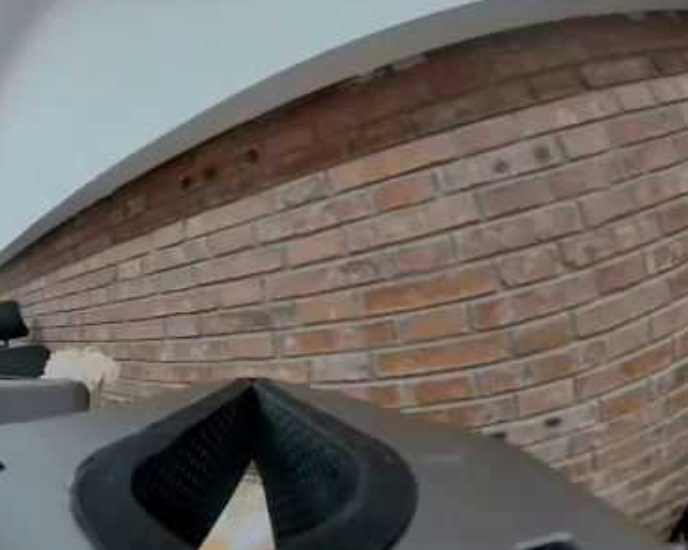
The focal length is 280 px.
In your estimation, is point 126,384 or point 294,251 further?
point 126,384

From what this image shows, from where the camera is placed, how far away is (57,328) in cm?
76.3

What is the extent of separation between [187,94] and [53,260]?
3.236ft

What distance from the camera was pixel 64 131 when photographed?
20.17 inches

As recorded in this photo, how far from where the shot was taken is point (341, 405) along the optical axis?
0.330ft

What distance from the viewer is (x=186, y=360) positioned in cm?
62.8

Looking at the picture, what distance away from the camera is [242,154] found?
569 millimetres

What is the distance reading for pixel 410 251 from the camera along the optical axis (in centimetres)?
52.6

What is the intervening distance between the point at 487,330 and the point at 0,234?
1799mm

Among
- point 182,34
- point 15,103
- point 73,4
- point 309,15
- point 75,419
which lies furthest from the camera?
point 15,103

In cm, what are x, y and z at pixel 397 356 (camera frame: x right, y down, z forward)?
(10.1, 14.9, 53.9)

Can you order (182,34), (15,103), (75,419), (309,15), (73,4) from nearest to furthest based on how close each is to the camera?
(75,419) < (309,15) < (182,34) < (73,4) < (15,103)

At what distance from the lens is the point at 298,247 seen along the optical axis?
561 millimetres

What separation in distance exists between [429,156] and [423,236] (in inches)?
5.79

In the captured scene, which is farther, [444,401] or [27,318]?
[27,318]

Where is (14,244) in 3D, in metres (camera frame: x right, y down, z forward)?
(-1.359, -0.083, 0.659)

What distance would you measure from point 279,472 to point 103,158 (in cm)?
76.1

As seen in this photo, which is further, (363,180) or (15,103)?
(15,103)

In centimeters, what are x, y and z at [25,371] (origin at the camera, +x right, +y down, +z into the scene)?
(-123.3, 46.8, 66.1)

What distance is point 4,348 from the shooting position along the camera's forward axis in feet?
2.102

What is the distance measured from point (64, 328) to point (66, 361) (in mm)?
824

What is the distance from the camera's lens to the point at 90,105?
0.481m

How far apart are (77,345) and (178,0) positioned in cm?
118.3
